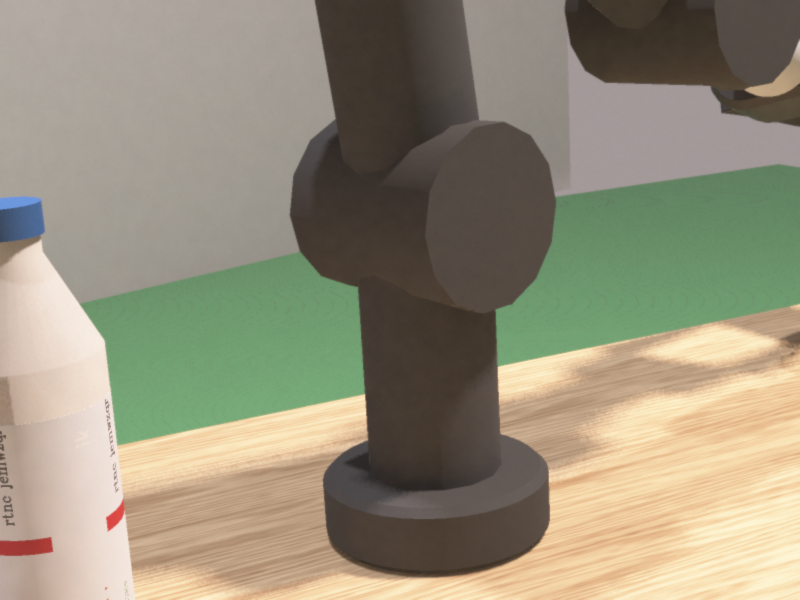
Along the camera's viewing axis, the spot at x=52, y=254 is 4.425 m out.
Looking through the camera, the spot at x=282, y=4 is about 4.933 m away.
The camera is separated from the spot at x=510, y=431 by 0.806 m.
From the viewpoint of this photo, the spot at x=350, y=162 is 0.607 m away.
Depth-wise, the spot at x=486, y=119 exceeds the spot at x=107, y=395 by 5.271 m.
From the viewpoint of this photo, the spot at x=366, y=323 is 0.631 m away.
